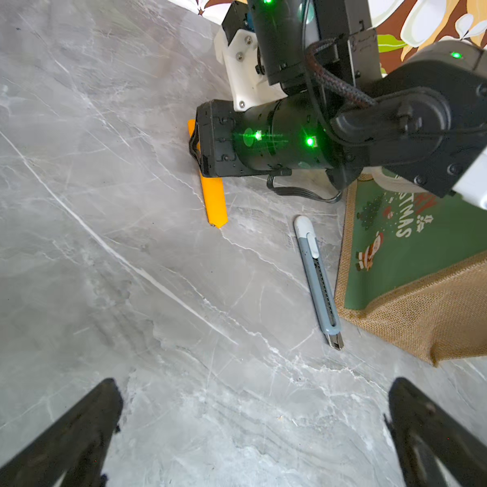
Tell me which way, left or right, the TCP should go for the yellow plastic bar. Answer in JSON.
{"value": "left"}
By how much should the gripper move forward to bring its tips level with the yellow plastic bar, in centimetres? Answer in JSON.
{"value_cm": 25.7}
